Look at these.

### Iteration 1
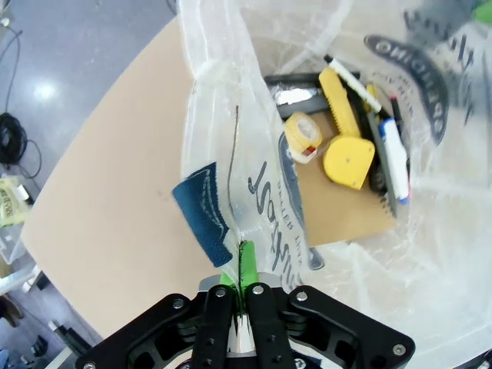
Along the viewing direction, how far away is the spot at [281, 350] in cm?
7.4 cm


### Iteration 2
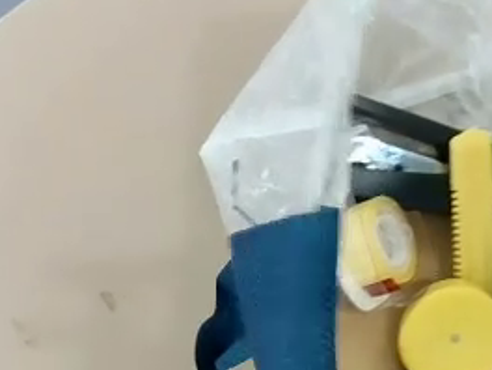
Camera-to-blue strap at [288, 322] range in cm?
11.9 cm

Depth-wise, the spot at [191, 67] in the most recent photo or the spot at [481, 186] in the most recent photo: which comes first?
the spot at [481, 186] in the most recent photo

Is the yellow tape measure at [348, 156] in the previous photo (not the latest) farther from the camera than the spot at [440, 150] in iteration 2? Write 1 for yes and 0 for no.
0

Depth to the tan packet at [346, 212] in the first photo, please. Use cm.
32.2 cm

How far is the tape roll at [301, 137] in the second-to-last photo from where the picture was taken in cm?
30.7 cm

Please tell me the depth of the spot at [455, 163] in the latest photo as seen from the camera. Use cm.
34.1 cm

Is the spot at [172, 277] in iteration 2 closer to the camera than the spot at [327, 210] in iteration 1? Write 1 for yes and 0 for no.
0

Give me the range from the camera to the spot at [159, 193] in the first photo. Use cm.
39.4 cm

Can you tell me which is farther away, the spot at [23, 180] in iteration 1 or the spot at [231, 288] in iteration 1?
the spot at [23, 180] in iteration 1

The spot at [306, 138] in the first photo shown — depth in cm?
30.8 cm

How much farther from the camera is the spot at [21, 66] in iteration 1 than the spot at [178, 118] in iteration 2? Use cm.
88.3 cm

